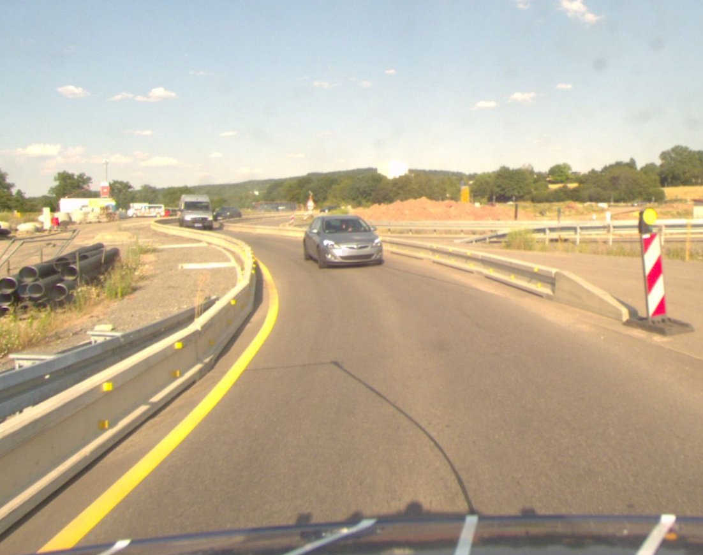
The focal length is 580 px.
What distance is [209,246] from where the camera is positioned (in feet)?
91.7

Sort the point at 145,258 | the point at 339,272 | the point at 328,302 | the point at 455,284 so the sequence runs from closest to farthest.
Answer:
the point at 328,302 < the point at 455,284 < the point at 339,272 < the point at 145,258

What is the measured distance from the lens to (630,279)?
11366 mm

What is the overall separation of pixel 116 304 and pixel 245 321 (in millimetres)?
4972

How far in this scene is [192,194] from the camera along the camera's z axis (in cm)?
4550

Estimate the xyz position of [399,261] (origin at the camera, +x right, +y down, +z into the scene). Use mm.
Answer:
(1647, -522, 18425)

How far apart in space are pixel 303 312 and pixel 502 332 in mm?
3982

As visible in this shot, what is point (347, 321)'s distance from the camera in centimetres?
962

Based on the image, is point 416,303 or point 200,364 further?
point 416,303

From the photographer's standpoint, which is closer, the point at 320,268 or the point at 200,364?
the point at 200,364

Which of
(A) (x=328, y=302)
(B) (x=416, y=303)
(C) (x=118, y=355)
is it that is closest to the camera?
(C) (x=118, y=355)

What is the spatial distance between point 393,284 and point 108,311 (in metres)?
5.80

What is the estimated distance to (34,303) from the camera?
42.3 feet

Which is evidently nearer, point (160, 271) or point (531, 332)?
point (531, 332)

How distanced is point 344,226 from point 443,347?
40.4ft

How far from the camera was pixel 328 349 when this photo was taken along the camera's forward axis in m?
7.88

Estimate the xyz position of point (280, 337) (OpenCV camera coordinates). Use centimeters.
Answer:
(-90, 84, 883)

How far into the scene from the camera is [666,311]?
800cm

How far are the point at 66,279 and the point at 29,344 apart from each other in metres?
5.17

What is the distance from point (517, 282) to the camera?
1083 centimetres

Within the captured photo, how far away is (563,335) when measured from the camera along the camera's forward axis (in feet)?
24.0

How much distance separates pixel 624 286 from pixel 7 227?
50.1m

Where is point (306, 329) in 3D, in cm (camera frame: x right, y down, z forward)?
(-58, 77, 930)
